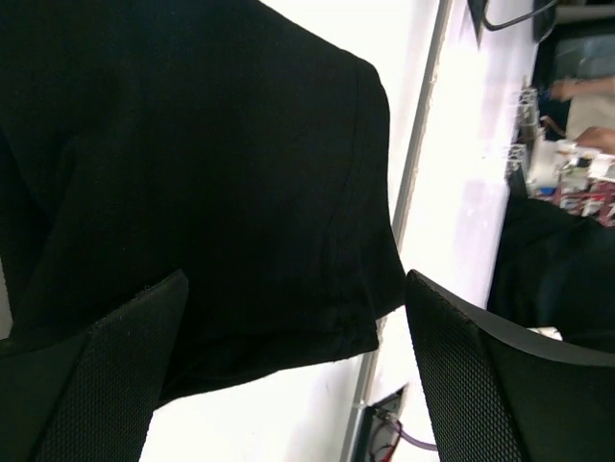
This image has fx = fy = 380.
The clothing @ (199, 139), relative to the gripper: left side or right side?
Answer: Left
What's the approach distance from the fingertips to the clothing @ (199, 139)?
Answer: 1.3 inches
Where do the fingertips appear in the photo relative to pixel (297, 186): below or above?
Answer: Below
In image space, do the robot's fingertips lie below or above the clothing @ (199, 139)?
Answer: Below
